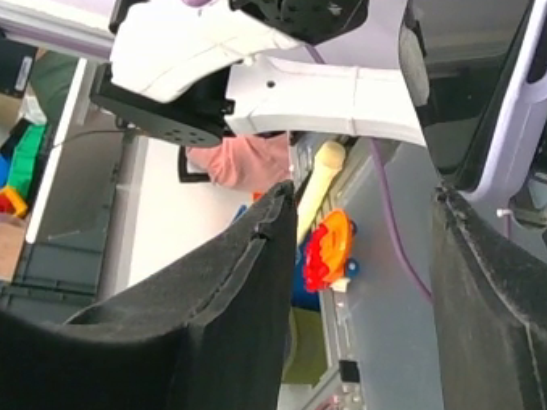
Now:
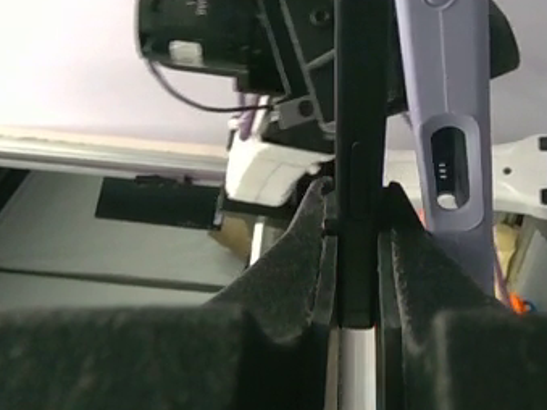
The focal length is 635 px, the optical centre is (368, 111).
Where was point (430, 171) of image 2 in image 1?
moved
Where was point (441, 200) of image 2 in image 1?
moved
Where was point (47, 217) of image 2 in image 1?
out of view
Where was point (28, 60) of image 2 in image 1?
out of view
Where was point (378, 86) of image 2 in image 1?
moved
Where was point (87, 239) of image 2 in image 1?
out of view
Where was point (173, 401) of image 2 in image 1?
on the gripper
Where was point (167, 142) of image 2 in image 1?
out of view
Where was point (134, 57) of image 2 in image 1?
out of view
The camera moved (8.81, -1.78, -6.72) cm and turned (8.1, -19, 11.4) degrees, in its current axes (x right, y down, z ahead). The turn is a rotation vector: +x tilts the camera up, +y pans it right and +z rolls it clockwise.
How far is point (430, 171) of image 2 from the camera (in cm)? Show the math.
Match in image 1: it moved, so can't triangulate
Depth by eye ≈ 10.2 cm
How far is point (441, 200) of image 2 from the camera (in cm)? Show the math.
Match in image 1: it moved, so can't triangulate
Depth by eye ≈ 10.4 cm
